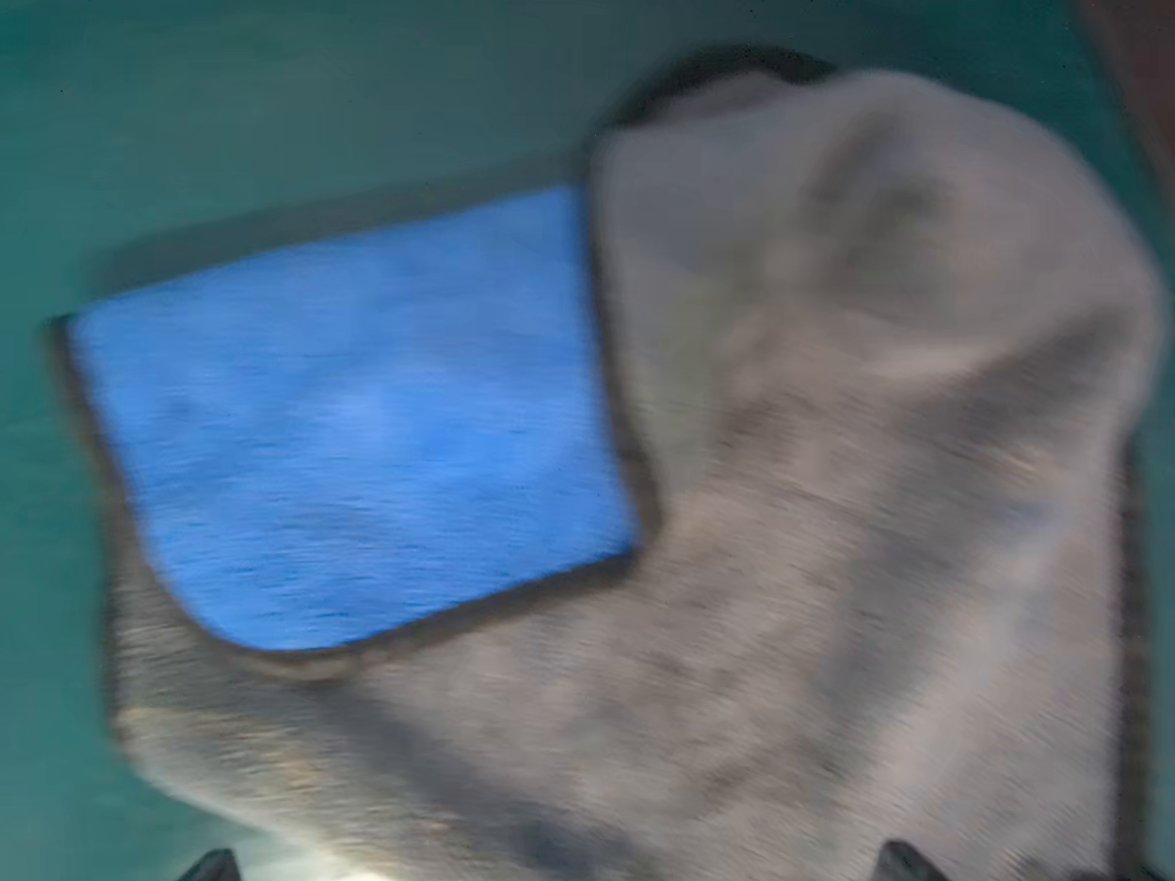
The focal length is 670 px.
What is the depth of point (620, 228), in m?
0.167
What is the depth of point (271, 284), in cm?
17.4
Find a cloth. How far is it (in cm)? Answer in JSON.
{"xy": [827, 473], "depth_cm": 18.1}
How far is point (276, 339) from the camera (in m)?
0.175
